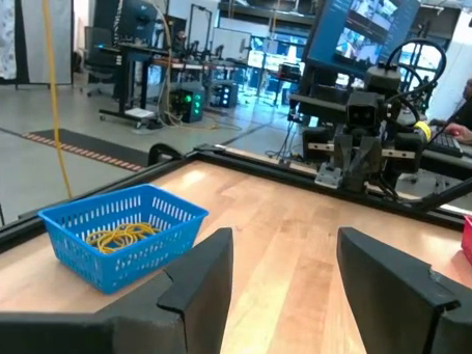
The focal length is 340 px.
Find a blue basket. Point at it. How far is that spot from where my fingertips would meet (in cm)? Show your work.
Where the fingertips would meet: pixel (286, 249), depth ~ 11.0 cm
Blue basket: pixel (138, 203), depth ~ 45.2 cm
Ahead = object depth - fingertip depth = 45.2 - 11.0 = 34.2 cm
Right of the fingertips ~ -16.7 cm
Down from the fingertips ~ -0.1 cm
Total distance = sqrt(ahead**2 + right**2 + down**2) = sqrt(34.2**2 + (-16.7)**2 + (-0.1)**2) = 38.1 cm
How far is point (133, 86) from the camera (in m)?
4.594
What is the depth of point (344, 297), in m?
0.401
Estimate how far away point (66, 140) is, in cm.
334.5
